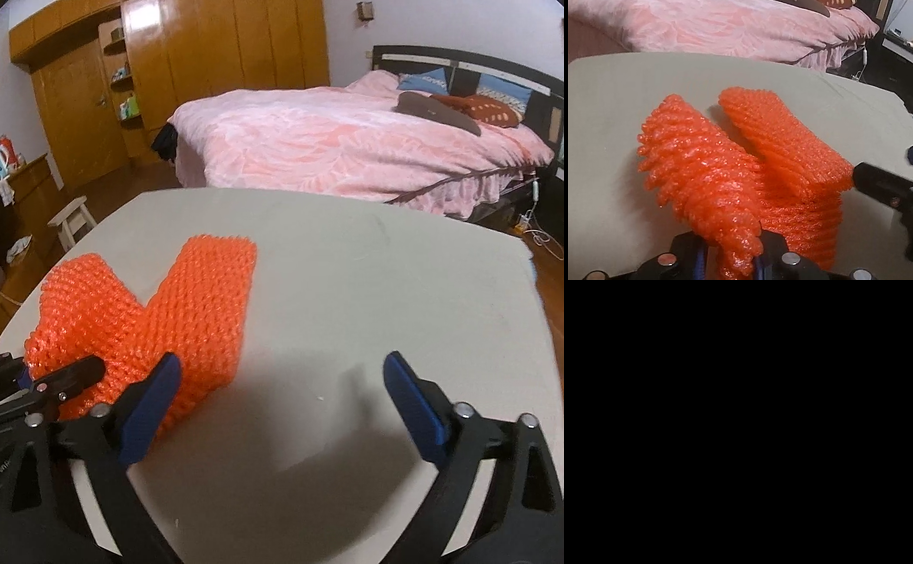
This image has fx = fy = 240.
Along the camera's viewing axis, the surface at (576, 67) is 28 cm out.
The distance between the lens and the surface at (910, 26) is 147 cm.
From the look of it, the surface at (627, 219) is 13 cm from the camera.
The surface at (867, 256) is at a depth of 14 cm.
